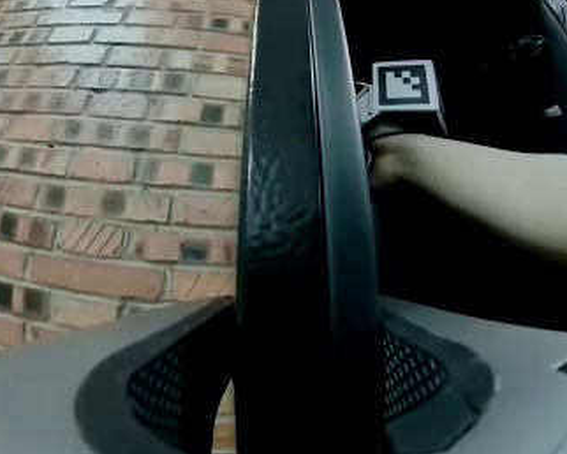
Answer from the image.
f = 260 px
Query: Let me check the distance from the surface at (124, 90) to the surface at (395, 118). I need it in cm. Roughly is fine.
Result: 46 cm
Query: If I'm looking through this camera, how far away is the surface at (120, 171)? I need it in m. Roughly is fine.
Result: 0.39 m
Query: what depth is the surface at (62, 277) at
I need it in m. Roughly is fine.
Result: 0.36 m
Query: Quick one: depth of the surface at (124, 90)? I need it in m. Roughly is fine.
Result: 0.40 m
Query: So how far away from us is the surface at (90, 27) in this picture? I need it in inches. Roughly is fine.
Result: 16 in
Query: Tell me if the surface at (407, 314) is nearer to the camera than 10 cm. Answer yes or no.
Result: Yes
